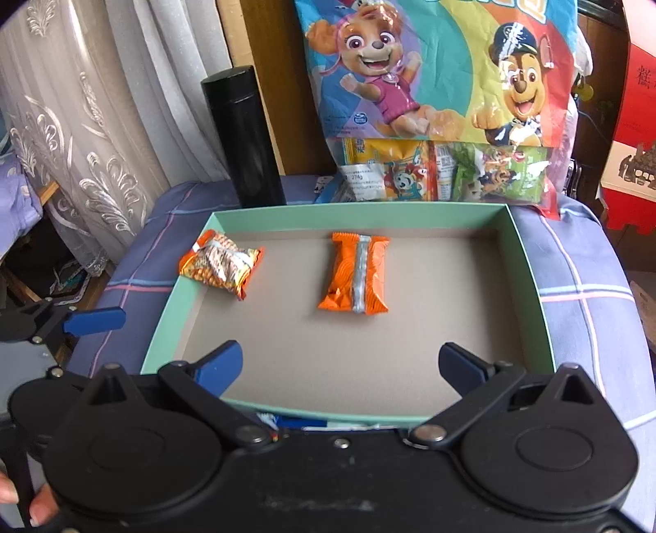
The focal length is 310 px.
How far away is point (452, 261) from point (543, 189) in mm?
186

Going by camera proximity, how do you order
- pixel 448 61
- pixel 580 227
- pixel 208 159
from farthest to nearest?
pixel 208 159
pixel 580 227
pixel 448 61

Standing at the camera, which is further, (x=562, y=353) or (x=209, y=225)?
(x=209, y=225)

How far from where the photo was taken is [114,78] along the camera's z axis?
0.353 meters

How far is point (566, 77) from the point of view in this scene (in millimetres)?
250

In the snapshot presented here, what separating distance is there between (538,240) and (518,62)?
23.0 centimetres

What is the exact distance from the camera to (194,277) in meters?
0.330

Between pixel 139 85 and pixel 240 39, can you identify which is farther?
pixel 139 85

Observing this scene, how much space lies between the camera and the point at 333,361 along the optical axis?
0.940 feet

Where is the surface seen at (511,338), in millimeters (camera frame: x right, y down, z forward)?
(175, 69, 270)

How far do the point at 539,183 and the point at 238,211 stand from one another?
410 millimetres

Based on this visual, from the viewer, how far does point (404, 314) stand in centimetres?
30.8

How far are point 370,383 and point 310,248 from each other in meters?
0.188

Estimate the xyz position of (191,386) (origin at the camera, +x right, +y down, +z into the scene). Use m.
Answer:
(-0.039, 0.031, 0.070)

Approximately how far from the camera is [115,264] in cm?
59.2

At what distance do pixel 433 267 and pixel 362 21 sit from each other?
303 millimetres

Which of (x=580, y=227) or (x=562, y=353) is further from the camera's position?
(x=580, y=227)

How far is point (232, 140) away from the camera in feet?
1.058

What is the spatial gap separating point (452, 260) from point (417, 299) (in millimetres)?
70

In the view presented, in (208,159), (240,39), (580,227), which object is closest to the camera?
(240,39)

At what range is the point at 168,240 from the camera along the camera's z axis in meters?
0.451

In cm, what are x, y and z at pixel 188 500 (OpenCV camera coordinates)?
(-2.5, 3.8, 3.5)

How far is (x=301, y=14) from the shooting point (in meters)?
0.265
